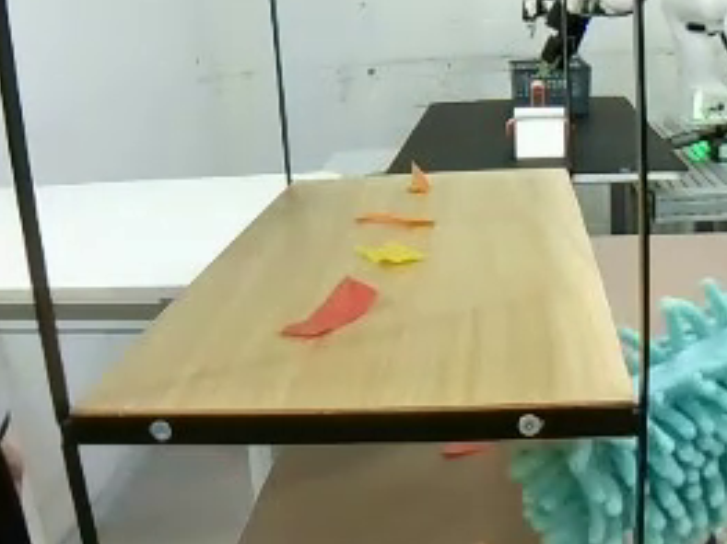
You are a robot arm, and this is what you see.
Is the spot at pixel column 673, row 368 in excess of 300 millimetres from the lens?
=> Yes
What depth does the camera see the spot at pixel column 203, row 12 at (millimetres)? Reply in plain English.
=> Looking through the camera, the spot at pixel column 203, row 12 is about 3284 millimetres away.
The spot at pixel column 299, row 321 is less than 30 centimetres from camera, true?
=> No
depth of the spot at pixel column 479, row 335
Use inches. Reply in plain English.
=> The depth of the spot at pixel column 479, row 335 is 15.1 inches.
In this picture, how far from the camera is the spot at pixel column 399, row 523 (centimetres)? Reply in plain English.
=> The depth of the spot at pixel column 399, row 523 is 56.0 centimetres.
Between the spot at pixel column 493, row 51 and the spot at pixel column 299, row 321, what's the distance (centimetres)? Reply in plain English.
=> The real-world distance between the spot at pixel column 493, row 51 and the spot at pixel column 299, row 321 is approximately 319.0 centimetres.
